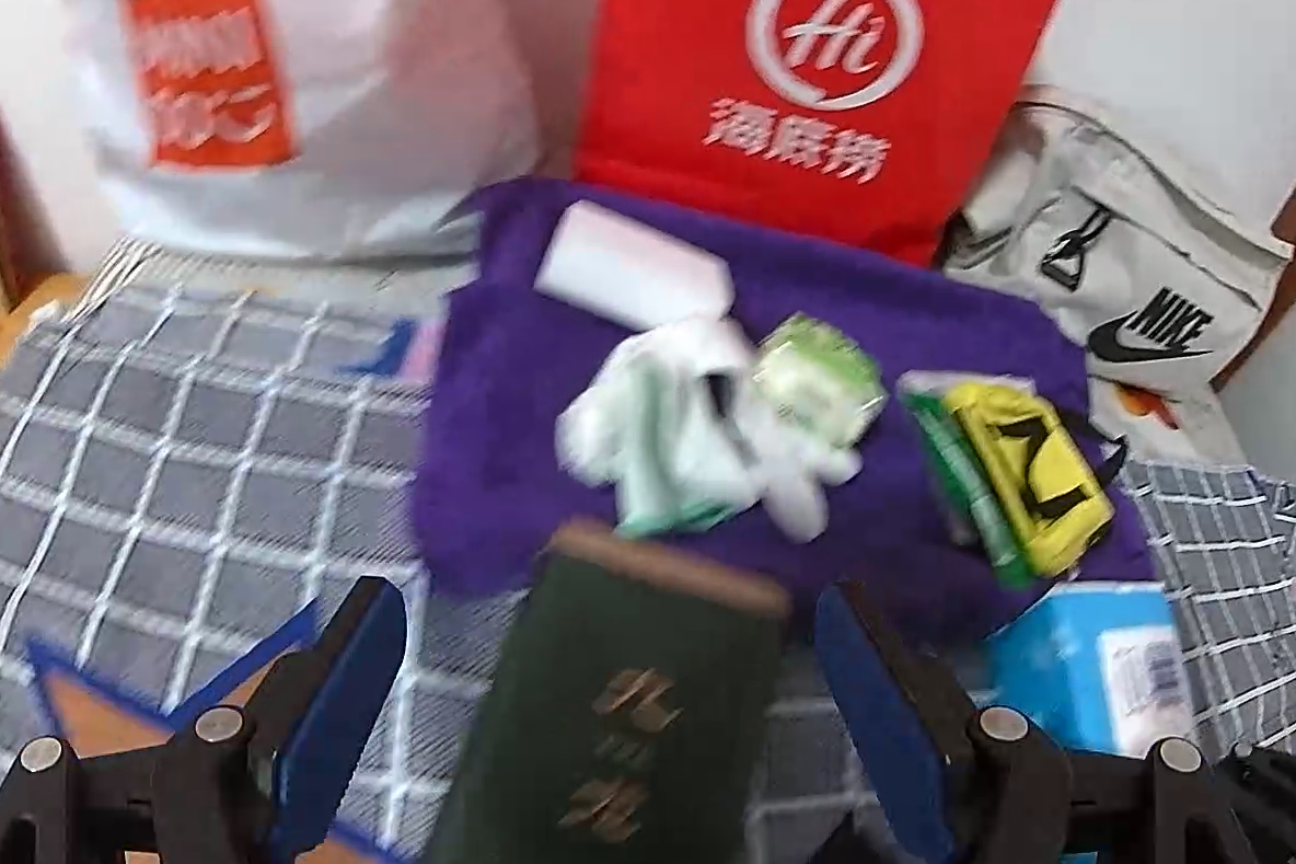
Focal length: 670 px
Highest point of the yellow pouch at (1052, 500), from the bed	41 millimeters
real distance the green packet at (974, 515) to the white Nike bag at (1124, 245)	237 millimeters
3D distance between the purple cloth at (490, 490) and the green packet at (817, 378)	143 millimeters
